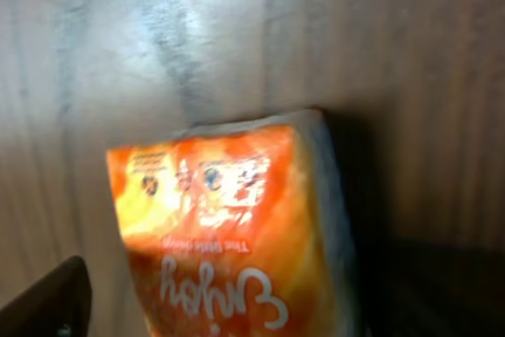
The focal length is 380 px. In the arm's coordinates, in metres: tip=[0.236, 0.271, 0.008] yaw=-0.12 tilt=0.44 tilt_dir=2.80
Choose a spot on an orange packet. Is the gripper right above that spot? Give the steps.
Orange packet: at (229, 250)
Going straight down, the gripper lands at: (213, 282)
Gap right in the image: about 0.010 m
Gap up in the image: about 0.021 m
Image right, in the arm's axes = (cos(yaw), sin(yaw)) = (cos(-0.12), sin(-0.12)) = (0.993, -0.120)
Image up, in the arm's axes = (-sin(yaw), cos(yaw)) = (0.120, 0.993)
Move = gap right * image right + gap up * image up = 0.010 * (0.993, -0.120) + 0.021 * (0.120, 0.993) = (0.012, 0.020) m
Goal = tip + move = (0.236, 0.271) + (0.012, 0.020) = (0.248, 0.291) m
Distance to move = sqrt(0.012^2 + 0.020^2) = 0.023 m
Lined up (within 0.02 m)? 0.023 >= 0.02, so no
